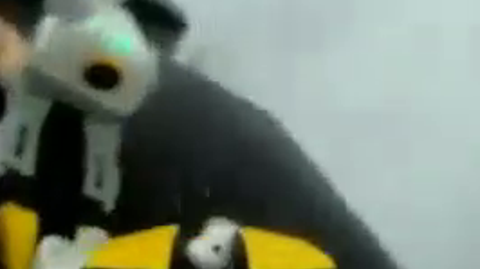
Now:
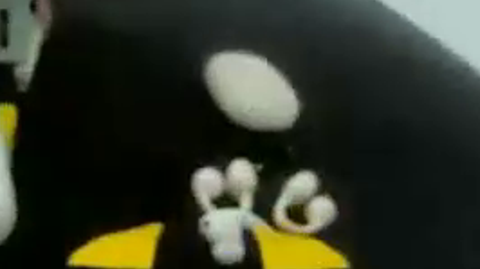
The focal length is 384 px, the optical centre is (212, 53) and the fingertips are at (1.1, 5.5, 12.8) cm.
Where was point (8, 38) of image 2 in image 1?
[102, 181]
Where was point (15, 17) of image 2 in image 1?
[108, 165]
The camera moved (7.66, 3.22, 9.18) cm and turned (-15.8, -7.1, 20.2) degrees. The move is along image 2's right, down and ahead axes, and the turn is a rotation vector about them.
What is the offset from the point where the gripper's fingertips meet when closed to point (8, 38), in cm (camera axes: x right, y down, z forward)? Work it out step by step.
Match in image 1: (102, 181)
Lens distortion: too large to triangulate
Depth ~ 15.3 cm
Right of the camera ~ -9.0 cm
Down from the camera ~ -0.6 cm
From the fingertips = (right, down, depth) - fingertips = (-9.0, -0.6, 15.3) - (1.1, 5.5, 12.8) = (-10.1, -6.1, 2.5) cm
Would the fingertips close on that exact spot? no
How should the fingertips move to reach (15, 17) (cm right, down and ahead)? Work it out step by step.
Match in image 1: (108, 165)
Lens distortion: too large to triangulate
Depth ~ 16.1 cm
Right of the camera ~ -9.1 cm
Down from the camera ~ -1.7 cm
From the fingertips = (right, down, depth) - fingertips = (-9.1, -1.7, 16.1) - (1.1, 5.5, 12.8) = (-10.2, -7.2, 3.3) cm
Would the fingertips close on that exact spot? no
